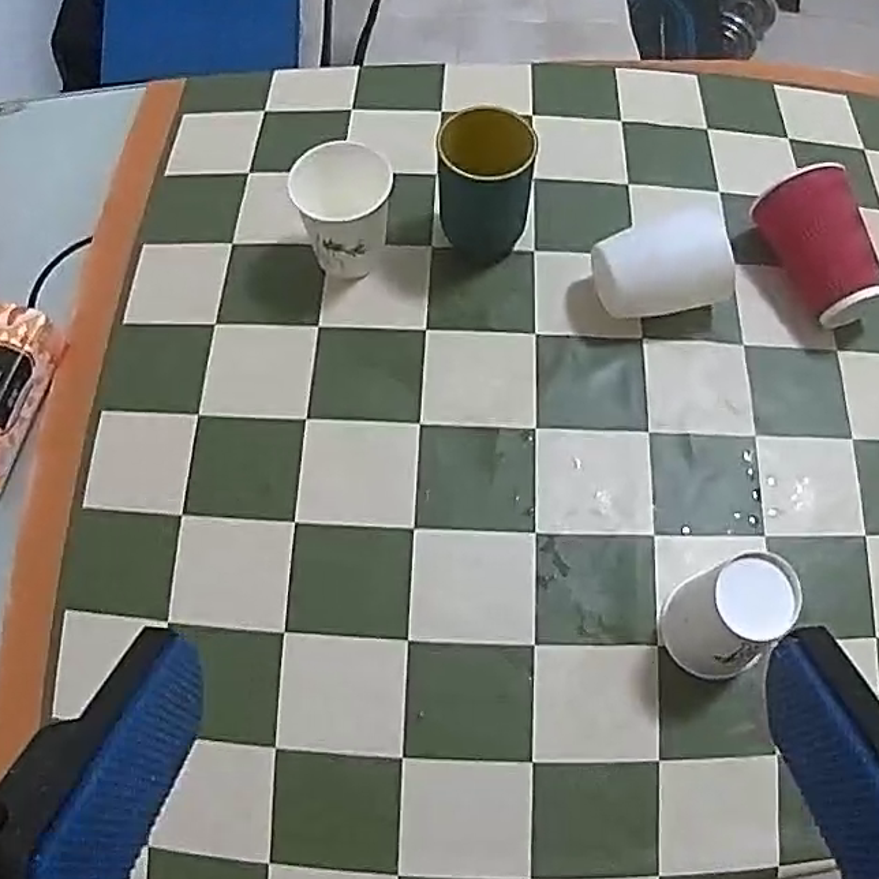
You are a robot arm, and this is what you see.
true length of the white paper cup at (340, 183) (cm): 10.1
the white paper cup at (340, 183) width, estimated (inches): 2.7
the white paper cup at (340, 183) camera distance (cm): 57.4
